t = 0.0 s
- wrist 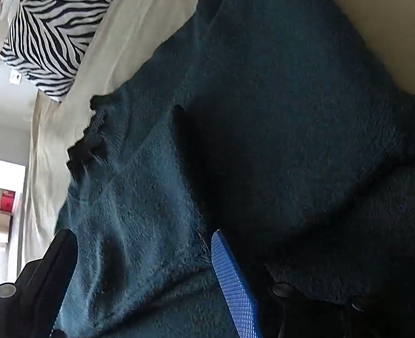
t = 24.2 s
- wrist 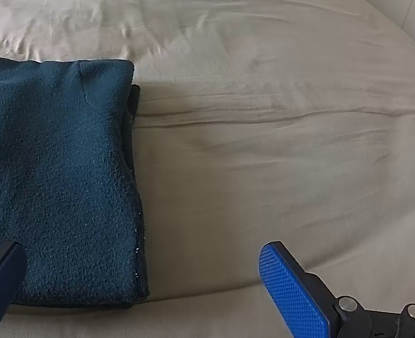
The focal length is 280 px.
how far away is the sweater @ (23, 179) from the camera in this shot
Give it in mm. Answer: 179 millimeters
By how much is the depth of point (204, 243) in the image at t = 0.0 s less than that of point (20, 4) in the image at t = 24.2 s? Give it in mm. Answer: 302 millimeters
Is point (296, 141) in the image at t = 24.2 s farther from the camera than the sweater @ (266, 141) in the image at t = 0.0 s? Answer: yes
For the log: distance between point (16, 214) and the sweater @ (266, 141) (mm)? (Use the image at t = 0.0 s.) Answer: 2190 millimeters
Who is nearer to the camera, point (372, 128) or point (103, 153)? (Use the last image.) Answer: point (103, 153)
